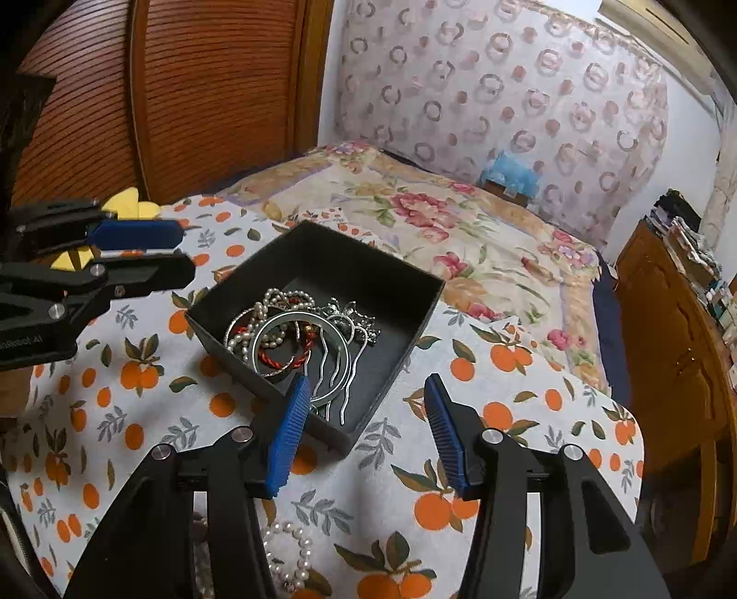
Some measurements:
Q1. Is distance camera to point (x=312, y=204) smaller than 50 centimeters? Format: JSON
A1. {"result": false}

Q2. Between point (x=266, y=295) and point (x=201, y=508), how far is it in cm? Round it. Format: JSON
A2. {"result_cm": 16}

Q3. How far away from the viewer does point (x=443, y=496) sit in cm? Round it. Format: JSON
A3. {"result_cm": 15}

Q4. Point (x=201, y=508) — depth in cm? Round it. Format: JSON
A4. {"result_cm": 12}

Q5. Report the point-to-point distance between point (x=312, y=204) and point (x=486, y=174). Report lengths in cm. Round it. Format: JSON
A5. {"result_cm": 132}

